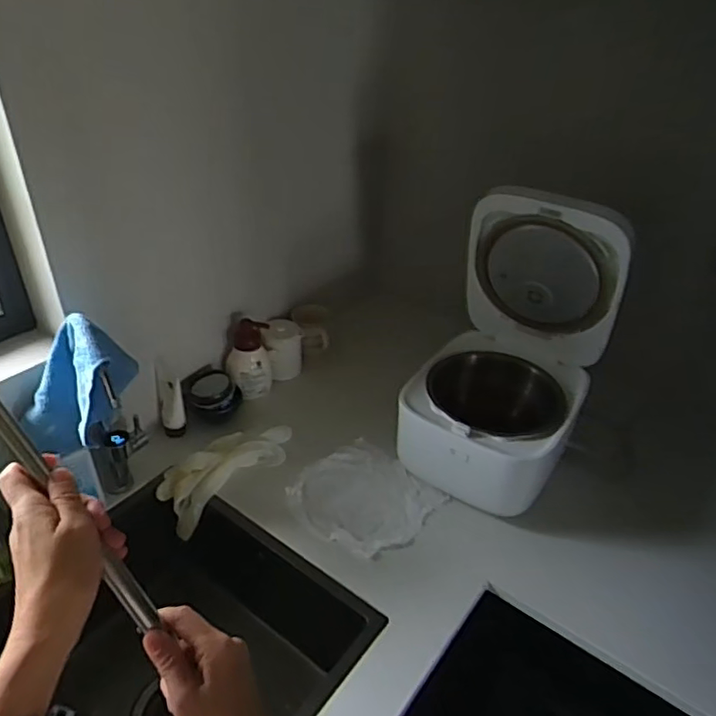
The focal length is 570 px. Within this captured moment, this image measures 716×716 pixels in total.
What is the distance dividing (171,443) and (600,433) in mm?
882

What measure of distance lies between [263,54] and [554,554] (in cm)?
115.6

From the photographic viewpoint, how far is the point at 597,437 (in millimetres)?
1250

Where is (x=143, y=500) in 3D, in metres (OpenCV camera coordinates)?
(-0.411, 0.273, 1.100)

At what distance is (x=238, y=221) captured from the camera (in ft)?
3.560

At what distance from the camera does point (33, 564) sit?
0.392 meters

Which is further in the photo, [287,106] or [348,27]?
[287,106]

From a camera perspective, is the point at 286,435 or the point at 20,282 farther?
the point at 286,435

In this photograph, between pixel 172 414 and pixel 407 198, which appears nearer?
pixel 172 414

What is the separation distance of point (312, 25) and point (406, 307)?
0.631m

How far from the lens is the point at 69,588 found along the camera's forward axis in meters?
0.389

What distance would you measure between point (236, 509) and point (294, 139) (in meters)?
0.859

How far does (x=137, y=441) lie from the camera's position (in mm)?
951

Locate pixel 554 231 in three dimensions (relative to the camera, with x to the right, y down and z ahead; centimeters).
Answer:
(30.6, -19.7, 89.4)

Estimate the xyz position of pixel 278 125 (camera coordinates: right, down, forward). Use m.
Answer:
(-0.184, -0.540, 1.331)

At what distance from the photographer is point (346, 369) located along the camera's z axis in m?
1.234

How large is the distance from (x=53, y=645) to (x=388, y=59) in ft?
3.740

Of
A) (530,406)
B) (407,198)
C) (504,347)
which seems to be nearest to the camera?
(530,406)

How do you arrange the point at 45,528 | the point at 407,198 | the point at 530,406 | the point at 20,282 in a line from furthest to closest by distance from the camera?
the point at 407,198 → the point at 530,406 → the point at 20,282 → the point at 45,528

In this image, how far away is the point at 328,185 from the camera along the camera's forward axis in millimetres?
1341

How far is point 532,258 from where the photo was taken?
0.951 metres

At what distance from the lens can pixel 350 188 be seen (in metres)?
1.345

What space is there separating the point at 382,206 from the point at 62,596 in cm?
110.4
